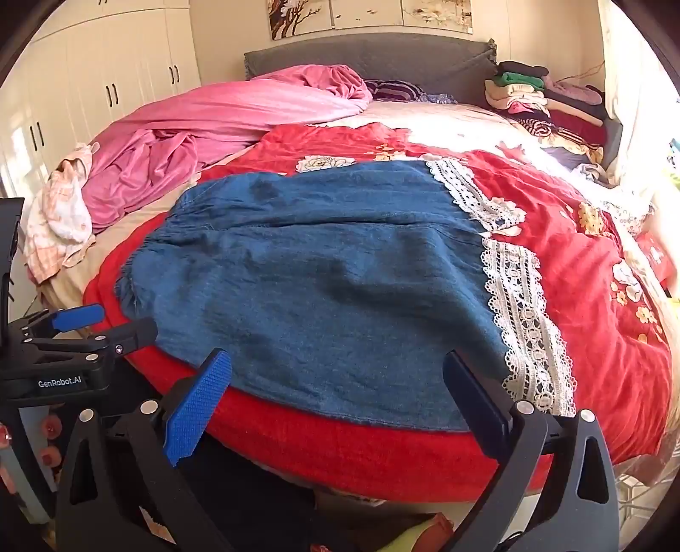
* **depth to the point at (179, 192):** 50.0 centimeters
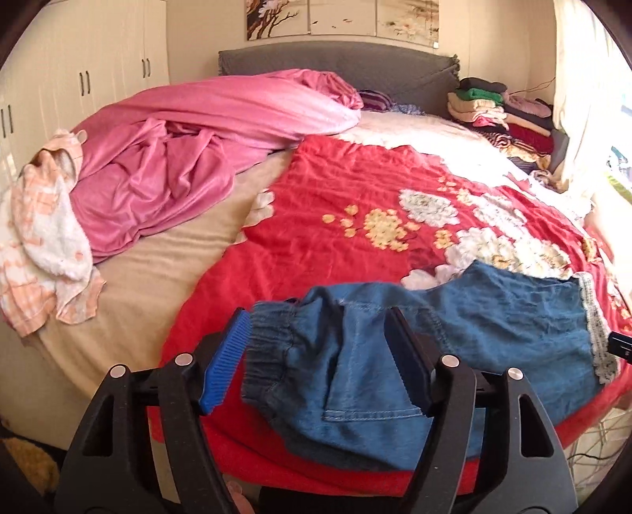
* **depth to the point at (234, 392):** 17.5 centimeters
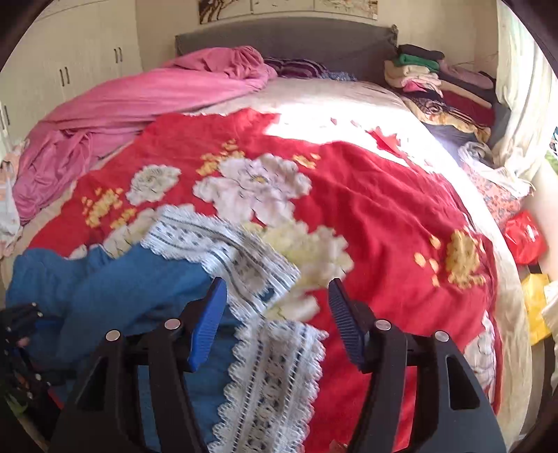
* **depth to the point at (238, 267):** 20.0 centimeters
